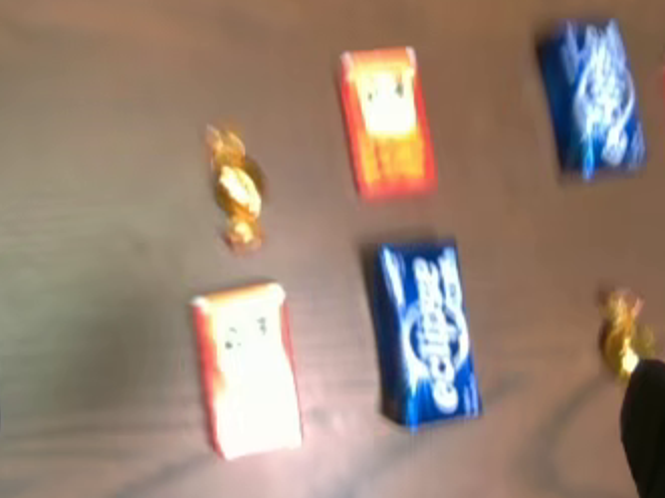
Scanning upward from the bottom edge of the image, which of the blue packet at [587, 81] or the gold candy at [236, 173] do you hit last?

the blue packet

After turning the image a quarter turn counterclockwise, would the gold candy at [236, 173] sit below or above the blue packet at [587, 81]?

below

To line the blue packet at [587, 81] up vertically with the gold candy at [236, 173] in the picture, must the blue packet at [587, 81] slide to the left?

yes

